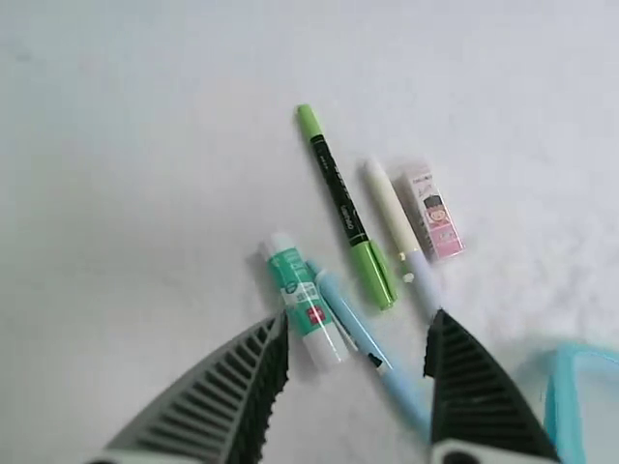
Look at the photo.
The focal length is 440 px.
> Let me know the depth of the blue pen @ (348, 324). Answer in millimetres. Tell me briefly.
Relative to the camera, the blue pen @ (348, 324) sits at a depth of 221 millimetres.
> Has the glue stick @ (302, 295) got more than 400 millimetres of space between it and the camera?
Nope.
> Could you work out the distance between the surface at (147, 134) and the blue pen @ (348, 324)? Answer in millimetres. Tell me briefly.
Going straight from the surface at (147, 134) to the blue pen @ (348, 324) covers 148 millimetres.
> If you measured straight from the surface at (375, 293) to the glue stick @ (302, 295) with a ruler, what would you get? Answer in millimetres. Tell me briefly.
The distance of the surface at (375, 293) from the glue stick @ (302, 295) is about 38 millimetres.
